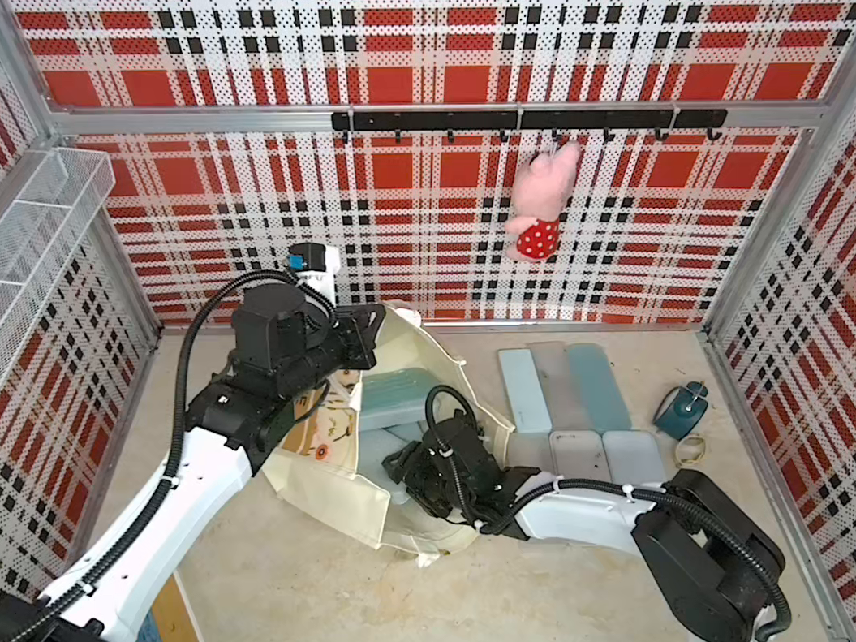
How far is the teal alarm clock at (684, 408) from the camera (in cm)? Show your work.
Real size: about 10.3 cm
Edges: (661, 430), (706, 385)
Size in the image = sqrt((706 - 661)^2 + (430 - 385)^2) = 64 px
Focal length: about 590 px
Distance from the camera = focal length * real size / size in the image = 590 * 10.3 / 64 = 95.0 cm
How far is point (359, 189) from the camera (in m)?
1.04
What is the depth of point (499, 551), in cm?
92.3
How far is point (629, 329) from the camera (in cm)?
129.0
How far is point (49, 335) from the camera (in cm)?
93.8
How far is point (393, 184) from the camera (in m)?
1.05
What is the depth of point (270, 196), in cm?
105.1
